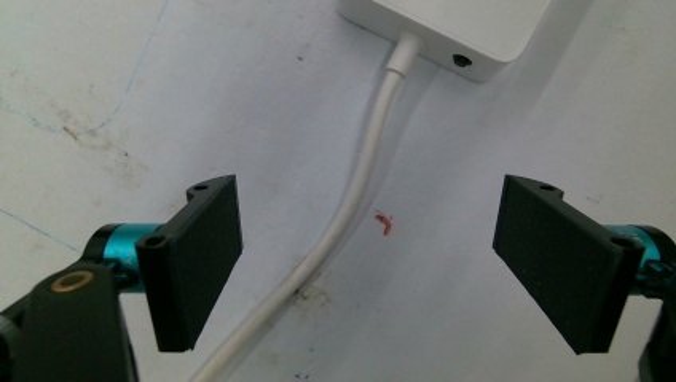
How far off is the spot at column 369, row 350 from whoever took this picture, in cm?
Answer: Maybe 17.9 cm.
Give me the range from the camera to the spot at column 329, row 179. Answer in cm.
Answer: About 17.6 cm.
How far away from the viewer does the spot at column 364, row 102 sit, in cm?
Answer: Close to 17.3 cm.
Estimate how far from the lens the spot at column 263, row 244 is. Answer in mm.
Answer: Somewhere near 180 mm.
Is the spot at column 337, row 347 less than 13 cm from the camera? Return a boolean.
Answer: False
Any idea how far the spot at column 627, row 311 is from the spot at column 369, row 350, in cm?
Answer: approx 12.9 cm
